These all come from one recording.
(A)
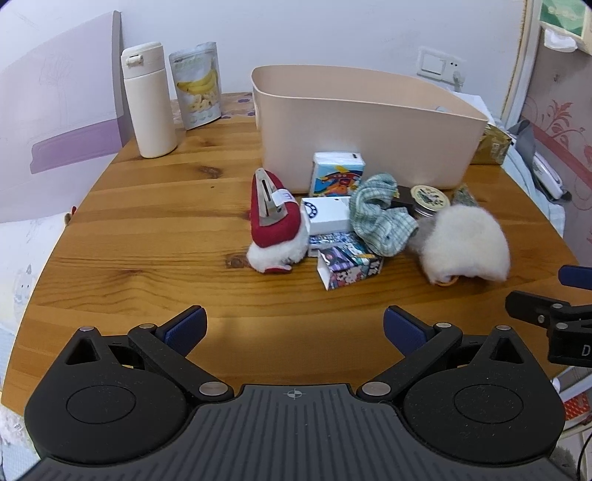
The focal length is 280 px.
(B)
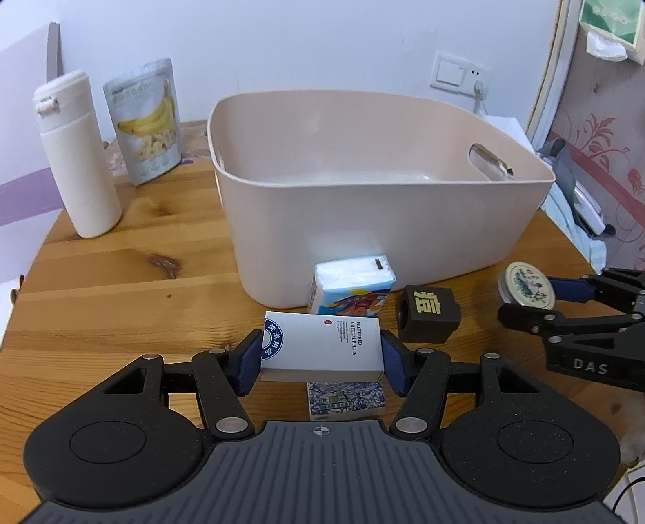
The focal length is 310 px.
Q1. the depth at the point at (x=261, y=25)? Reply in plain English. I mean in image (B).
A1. Looks like 42.3 centimeters.

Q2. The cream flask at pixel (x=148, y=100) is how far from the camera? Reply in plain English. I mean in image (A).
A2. 31.0 centimeters from the camera.

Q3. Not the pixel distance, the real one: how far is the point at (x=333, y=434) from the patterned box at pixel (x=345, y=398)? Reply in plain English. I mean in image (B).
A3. Estimated: 11.8 centimeters.

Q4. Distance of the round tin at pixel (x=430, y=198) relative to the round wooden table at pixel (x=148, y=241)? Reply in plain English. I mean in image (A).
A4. That's roughly 31.3 centimeters.

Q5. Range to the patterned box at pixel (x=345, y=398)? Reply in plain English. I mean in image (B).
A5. The patterned box at pixel (x=345, y=398) sits about 16.7 centimeters away.

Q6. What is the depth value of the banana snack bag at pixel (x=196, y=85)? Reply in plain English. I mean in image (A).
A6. Looks like 41.3 centimeters.

